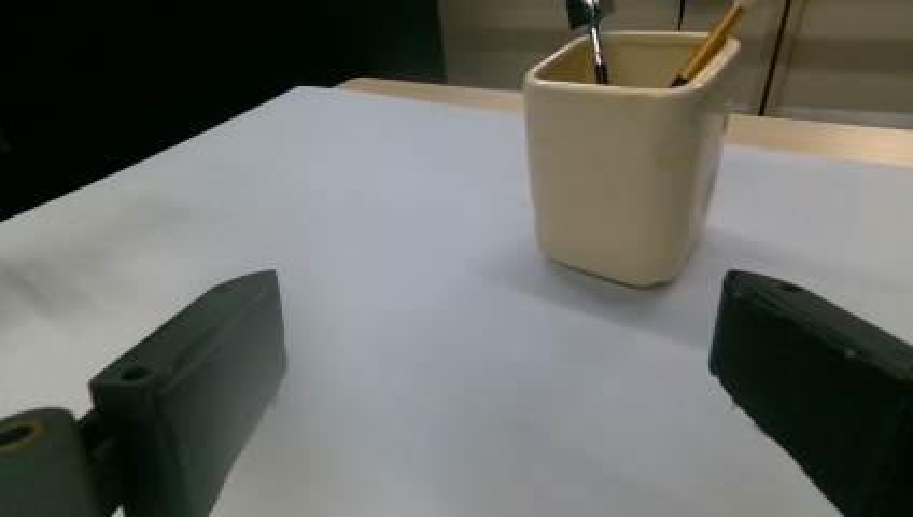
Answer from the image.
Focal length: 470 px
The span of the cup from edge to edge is 9 cm.
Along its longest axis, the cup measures 13 cm.
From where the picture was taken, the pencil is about 22 cm away.
